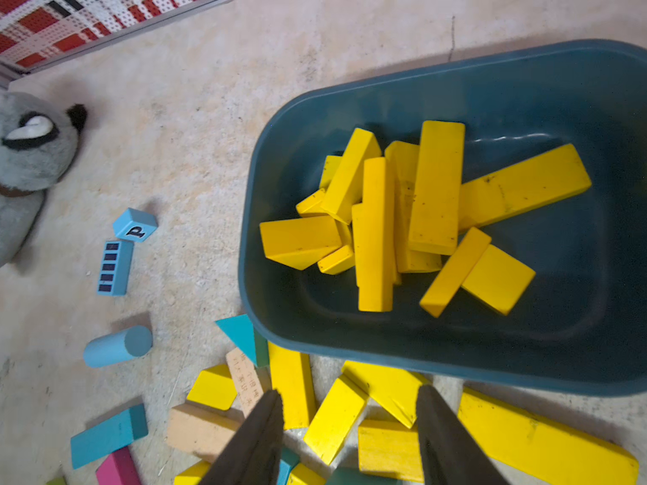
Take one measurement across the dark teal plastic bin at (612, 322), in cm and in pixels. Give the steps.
True size ≈ 16.4 cm
Opposite edges: (475, 379), (500, 54)
Apparent size = √((500 - 475)² + (379 - 54)²) = 326 px
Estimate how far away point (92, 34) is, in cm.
47.1
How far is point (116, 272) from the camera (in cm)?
31.7
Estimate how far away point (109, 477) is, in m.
0.272
